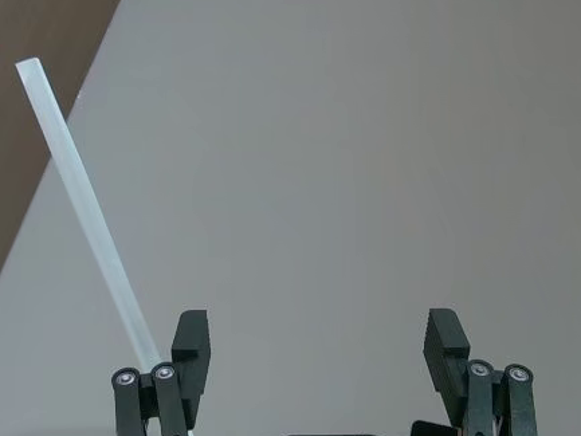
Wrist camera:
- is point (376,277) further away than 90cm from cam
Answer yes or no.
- no
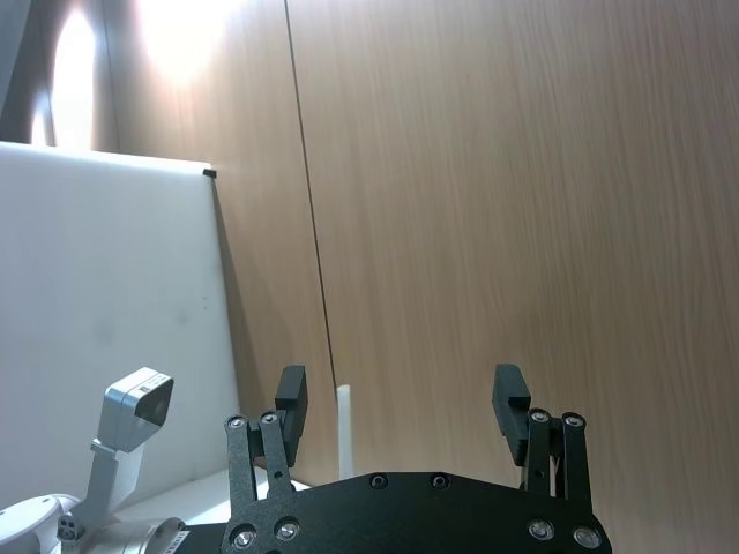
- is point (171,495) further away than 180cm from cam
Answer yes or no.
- no
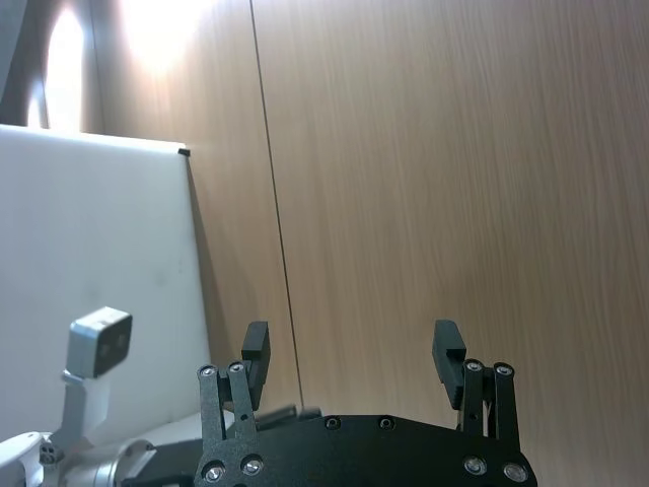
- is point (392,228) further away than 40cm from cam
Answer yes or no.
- yes
